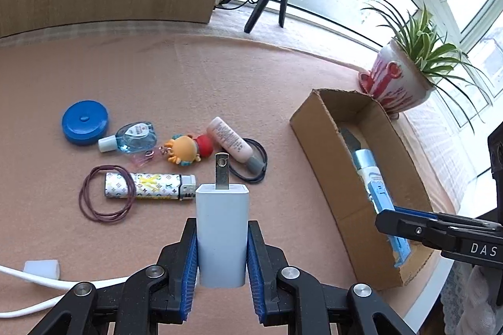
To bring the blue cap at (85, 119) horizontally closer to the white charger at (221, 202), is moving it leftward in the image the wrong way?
yes

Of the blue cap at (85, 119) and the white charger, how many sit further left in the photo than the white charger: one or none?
one

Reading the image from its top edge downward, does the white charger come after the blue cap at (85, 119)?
yes

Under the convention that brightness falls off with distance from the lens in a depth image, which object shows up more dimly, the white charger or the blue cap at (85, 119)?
the blue cap

